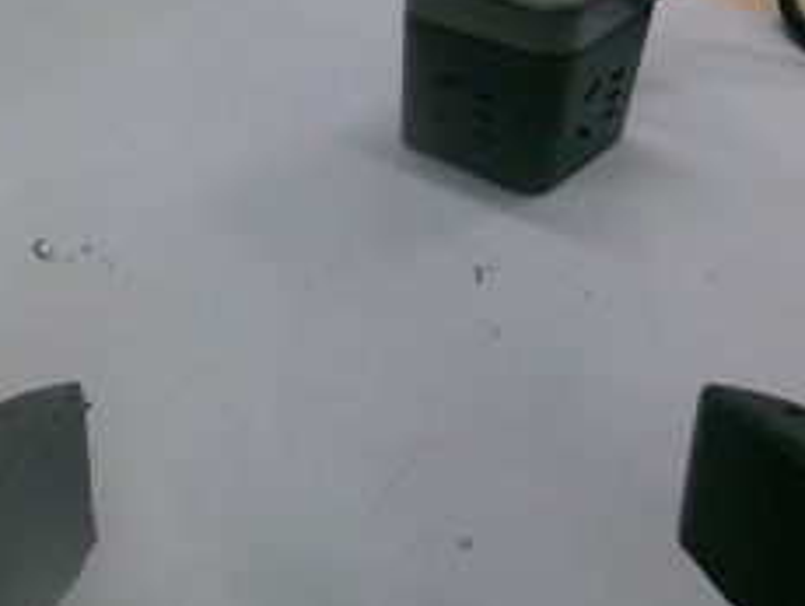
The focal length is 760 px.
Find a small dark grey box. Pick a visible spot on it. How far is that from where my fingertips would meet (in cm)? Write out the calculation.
Where the fingertips would meet: pixel (377, 418), depth ≈ 11.2 cm
Small dark grey box: pixel (526, 22), depth ≈ 20.4 cm
Ahead = object depth - fingertip depth = 20.4 - 11.2 = 9.2 cm
Right of the fingertips ≈ 4.8 cm
Down from the fingertips ≈ -10.1 cm
Straight-line distance = √(ahead² + right² + down²) = √(9.2² + 4.8² + (-10.1)²) = 14.5 cm
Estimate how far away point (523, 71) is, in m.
0.21
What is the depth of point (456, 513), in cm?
15.8
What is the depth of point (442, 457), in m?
0.17
